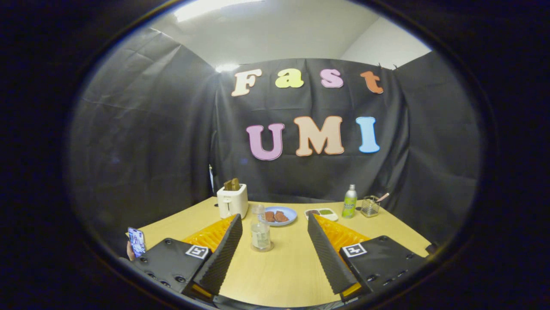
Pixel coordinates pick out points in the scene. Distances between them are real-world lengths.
**The spot at pixel x=243, y=137 from the spot at pixel x=228, y=79, distance? Answer in a sentence.**
The distance of the spot at pixel x=243, y=137 from the spot at pixel x=228, y=79 is about 804 mm.

**Do you see a green bottle anywhere?**
Yes

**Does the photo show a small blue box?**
No

**Compute the depth of the spot at pixel x=359, y=227 in camera coordinates. Answer in a sentence.**
Measured from the camera, the spot at pixel x=359, y=227 is 477 mm away.

